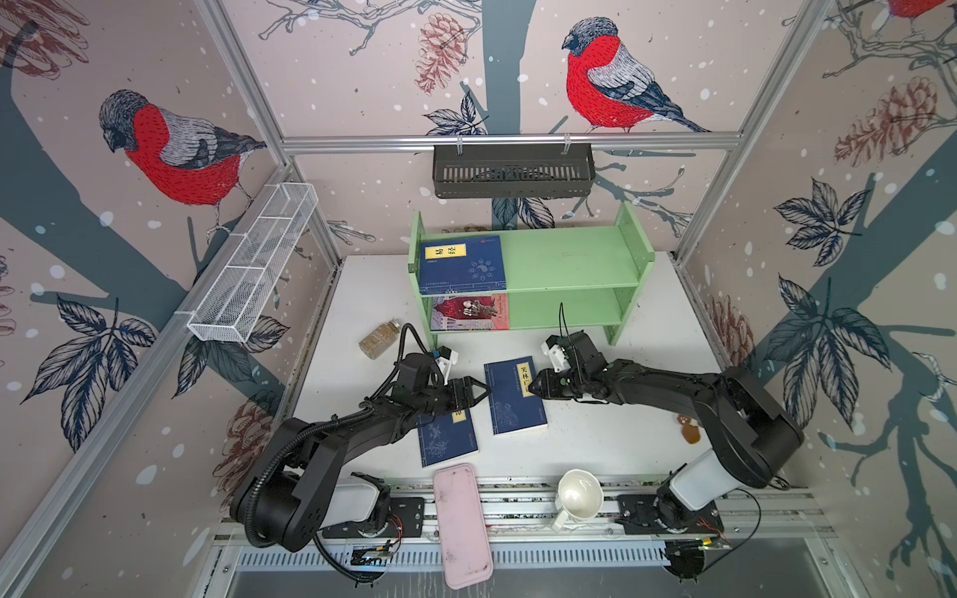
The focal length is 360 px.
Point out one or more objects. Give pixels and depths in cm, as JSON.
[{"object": "red pink Hamlet book", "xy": [458, 312], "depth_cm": 92.5}, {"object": "white ceramic mug", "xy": [580, 495], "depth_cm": 75.8}, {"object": "pink pencil case", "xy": [461, 511], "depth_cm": 73.1}, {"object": "glass spice jar", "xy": [373, 345], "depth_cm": 95.9}, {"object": "green wooden two-tier shelf", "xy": [552, 283], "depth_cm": 79.0}]
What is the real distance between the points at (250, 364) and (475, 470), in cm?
57.7
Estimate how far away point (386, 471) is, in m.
0.807
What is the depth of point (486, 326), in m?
0.896
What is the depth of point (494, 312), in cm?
92.4
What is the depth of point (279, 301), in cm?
97.3
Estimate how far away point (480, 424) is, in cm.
86.6
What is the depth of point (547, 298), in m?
0.957
